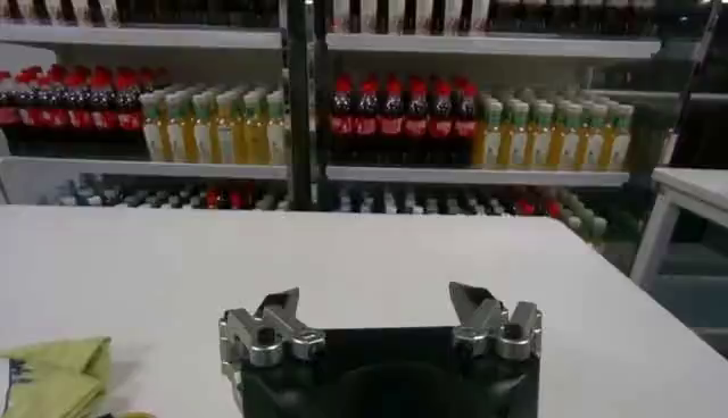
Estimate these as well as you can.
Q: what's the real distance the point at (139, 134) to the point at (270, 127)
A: It's about 39.6 cm.
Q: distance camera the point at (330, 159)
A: Close to 110.9 cm.
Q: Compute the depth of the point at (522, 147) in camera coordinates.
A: 109.0 cm or so.
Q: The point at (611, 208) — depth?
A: I'd say 120.0 cm.
